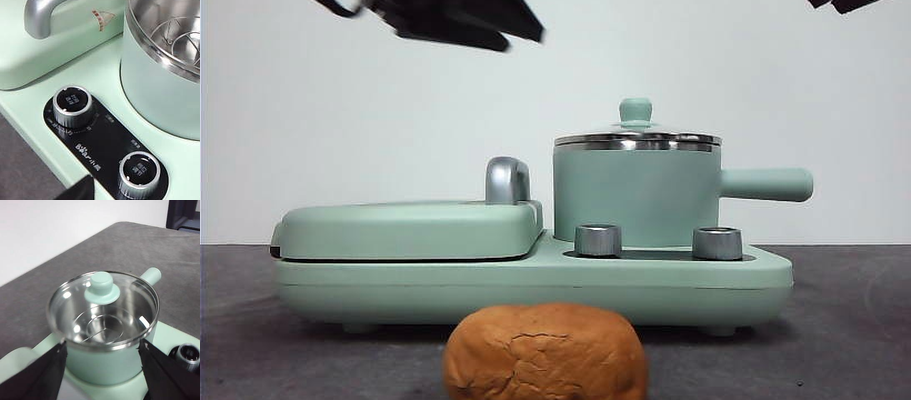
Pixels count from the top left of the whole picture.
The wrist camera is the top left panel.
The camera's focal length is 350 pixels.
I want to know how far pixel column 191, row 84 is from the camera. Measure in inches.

Its depth is about 10.0 in.

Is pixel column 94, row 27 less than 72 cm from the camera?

Yes.

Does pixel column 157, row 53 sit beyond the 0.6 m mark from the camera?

No.

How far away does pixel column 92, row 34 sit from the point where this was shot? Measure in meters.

I'd estimate 0.357 m.

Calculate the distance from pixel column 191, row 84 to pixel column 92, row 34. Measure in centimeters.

Looks like 13.7 cm.

